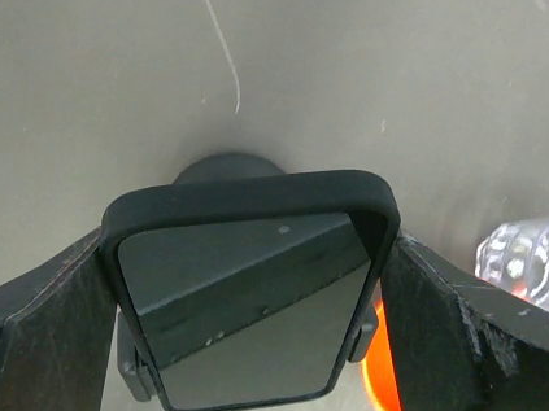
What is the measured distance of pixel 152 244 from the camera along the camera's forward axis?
11.7 centimetres

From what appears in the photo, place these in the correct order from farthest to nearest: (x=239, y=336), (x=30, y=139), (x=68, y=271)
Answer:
(x=30, y=139), (x=239, y=336), (x=68, y=271)

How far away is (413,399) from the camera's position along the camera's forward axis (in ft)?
0.39

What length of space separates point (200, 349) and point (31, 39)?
1.101 ft

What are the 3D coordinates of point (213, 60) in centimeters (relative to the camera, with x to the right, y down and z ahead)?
(-4.9, -11.6, 39.8)

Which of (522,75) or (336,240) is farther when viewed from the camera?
(522,75)

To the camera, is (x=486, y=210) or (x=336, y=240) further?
(x=486, y=210)

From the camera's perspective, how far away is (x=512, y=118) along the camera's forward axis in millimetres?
410

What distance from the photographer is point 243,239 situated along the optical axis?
0.400 feet

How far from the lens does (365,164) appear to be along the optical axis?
0.40m

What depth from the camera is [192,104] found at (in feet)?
1.30

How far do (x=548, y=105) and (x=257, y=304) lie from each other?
0.36 metres

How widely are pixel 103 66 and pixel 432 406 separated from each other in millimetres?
366

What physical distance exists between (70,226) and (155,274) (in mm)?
290

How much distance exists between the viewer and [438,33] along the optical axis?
40.9 centimetres

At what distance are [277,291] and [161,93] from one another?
289mm

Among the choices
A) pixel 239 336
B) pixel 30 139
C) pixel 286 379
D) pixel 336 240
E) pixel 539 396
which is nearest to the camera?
pixel 539 396

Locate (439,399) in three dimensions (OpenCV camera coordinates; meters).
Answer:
(0.032, 0.037, 0.102)

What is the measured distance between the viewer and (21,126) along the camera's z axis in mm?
387

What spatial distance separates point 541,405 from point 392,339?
0.225 feet

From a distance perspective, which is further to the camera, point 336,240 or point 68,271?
point 336,240

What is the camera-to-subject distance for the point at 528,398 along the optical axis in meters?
0.07

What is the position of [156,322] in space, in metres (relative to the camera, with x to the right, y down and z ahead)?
(-0.034, 0.034, 0.147)
